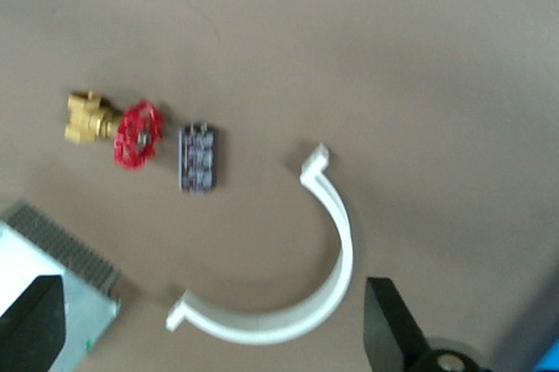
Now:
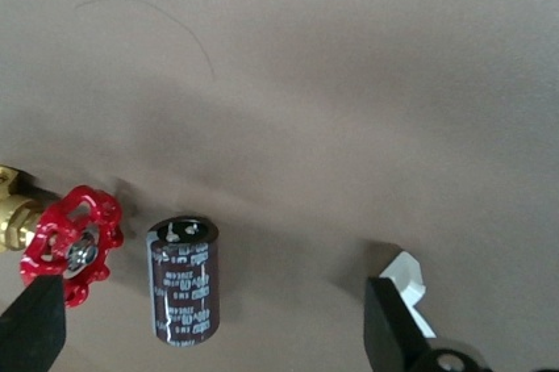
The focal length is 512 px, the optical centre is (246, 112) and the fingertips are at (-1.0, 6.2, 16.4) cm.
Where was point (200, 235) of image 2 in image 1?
[208, 131]
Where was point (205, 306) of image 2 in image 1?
[210, 172]
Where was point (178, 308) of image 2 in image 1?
[194, 171]
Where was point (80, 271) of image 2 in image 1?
[141, 149]
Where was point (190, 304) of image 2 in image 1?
[201, 170]
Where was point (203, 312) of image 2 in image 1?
[208, 174]
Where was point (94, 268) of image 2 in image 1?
[148, 149]
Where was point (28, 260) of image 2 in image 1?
[108, 147]
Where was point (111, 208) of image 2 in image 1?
[158, 115]
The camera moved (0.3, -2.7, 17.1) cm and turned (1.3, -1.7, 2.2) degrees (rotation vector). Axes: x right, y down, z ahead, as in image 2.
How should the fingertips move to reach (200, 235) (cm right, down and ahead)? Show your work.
Match in image 1: (208, 131)
Lens distortion: small
With the camera's turn undone = (208, 131) rotated by (-1.3, 1.7, -2.2) degrees = (224, 144)
Shift in y = 144 − 235 = -91 px
Pixels from centre = 144 − 112 = 32 px
Depth = (focal length × move down − pixels from centre × move ahead) / shift = (512 × (-2.7) − 32 × 17.1) / (-91) = (-1382.4 − 547.2) / (-91) = -1929.6 / (-91) = 21.2 cm
Right of the camera = (x − centre x) × depth / focal length = (200 − 246) × 21.2 / 512 = -1.9 cm
Down from the camera = (y − centre y) × depth / focal length = (235 − 112) × 21.2 / 512 = 5.1 cm
From the fingertips = (right, down, depth) − fingertips = (-1.9, 5.1, 21.2) − (-1.0, 6.2, 16.4) = (-0.9, -1.1, 4.8) cm
Is that point where the fingertips would close? no
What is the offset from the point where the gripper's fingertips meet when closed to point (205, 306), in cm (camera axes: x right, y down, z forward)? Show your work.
Match in image 1: (210, 172)
Lens distortion: small
With the camera's turn undone = (210, 172) rotated by (-1.3, 1.7, -2.2) degrees = (228, 185)
Shift in y = 185 − 306 = -121 px
Pixels from centre = 185 − 112 = 73 px
Depth = (focal length × move down − pixels from centre × move ahead) / shift = (512 × (-2.7) − 73 × 17.1) / (-121) = (-1382.4 − 1248.3) / (-121) = -2630.7 / (-121) = 21.7 cm
Right of the camera = (x − centre x) × depth / focal length = (205 − 246) × 21.7 / 512 = -1.7 cm
Down from the camera = (y − centre y) × depth / focal length = (306 − 112) × 21.7 / 512 = 8.2 cm
From the fingertips = (right, down, depth) − fingertips = (-1.7, 8.2, 21.7) − (-1.0, 6.2, 16.4) = (-0.7, 2.0, 5.3) cm
Is that point where the fingertips would close? no
